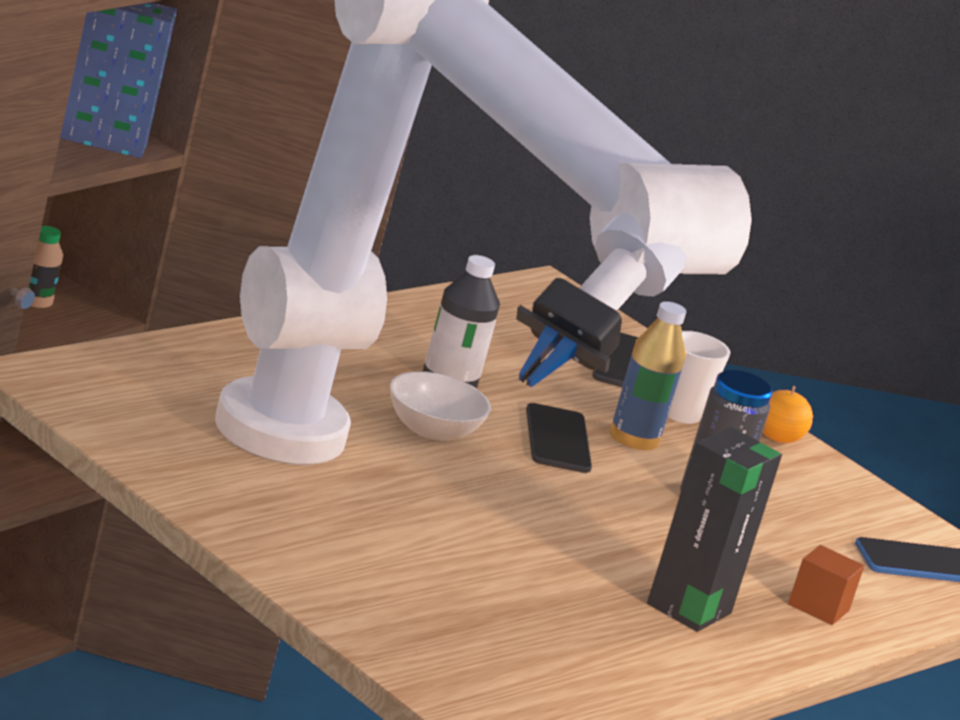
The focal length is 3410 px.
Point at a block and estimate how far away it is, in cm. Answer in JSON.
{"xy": [826, 584], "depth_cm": 358.5}
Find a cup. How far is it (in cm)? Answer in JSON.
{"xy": [697, 375], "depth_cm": 392.7}
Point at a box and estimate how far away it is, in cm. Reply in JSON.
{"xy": [714, 528], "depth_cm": 346.7}
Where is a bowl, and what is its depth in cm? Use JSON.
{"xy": [438, 405], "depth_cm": 381.2}
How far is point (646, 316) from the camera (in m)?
6.309
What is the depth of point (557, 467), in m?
3.772
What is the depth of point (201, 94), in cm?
452.2
